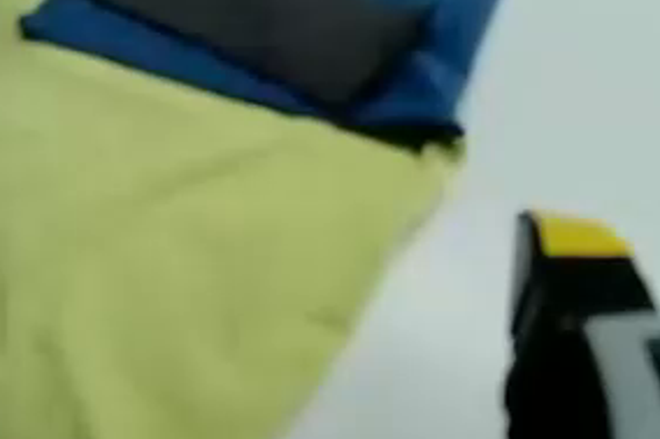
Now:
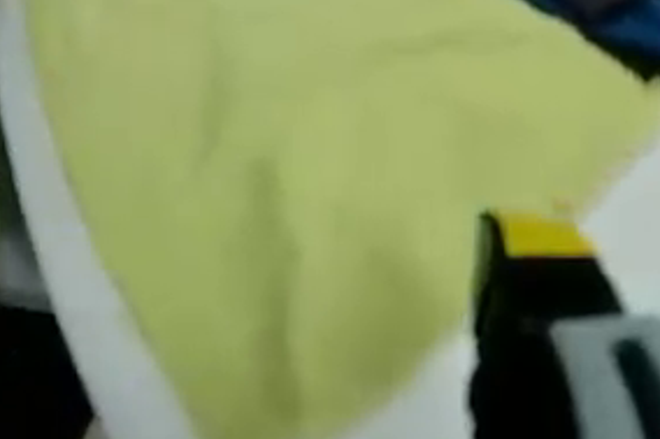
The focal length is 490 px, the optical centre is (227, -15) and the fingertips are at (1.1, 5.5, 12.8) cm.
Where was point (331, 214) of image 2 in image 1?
[113, 371]
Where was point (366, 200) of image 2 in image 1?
[140, 353]
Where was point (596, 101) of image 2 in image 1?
[357, 193]
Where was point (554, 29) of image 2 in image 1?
[305, 128]
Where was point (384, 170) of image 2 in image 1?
[150, 323]
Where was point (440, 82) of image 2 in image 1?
[188, 222]
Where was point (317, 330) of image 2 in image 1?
out of view
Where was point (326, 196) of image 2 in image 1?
[104, 360]
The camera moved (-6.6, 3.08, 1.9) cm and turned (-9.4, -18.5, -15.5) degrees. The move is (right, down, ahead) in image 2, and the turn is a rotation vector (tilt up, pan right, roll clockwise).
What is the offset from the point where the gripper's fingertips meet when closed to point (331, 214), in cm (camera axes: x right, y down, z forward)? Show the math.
In image 1: (113, 371)
Lens distortion: too large to triangulate
Depth by eye: about 15.8 cm
Right of the camera: about 3.7 cm
Down from the camera: about 8.2 cm
Offset = (right, down, depth) - fingertips = (3.7, 8.2, 15.8) - (1.1, 5.5, 12.8) = (2.6, 2.7, 3.0) cm
Would the fingertips close on that exact spot? no
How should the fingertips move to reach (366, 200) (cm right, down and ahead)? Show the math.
In image 1: (140, 353)
Lens distortion: too large to triangulate
Depth by eye: about 16.0 cm
Right of the camera: about 5.0 cm
Down from the camera: about 7.8 cm
Offset = (right, down, depth) - fingertips = (5.0, 7.8, 16.0) - (1.1, 5.5, 12.8) = (3.9, 2.3, 3.2) cm
Would the fingertips close on that exact spot? no
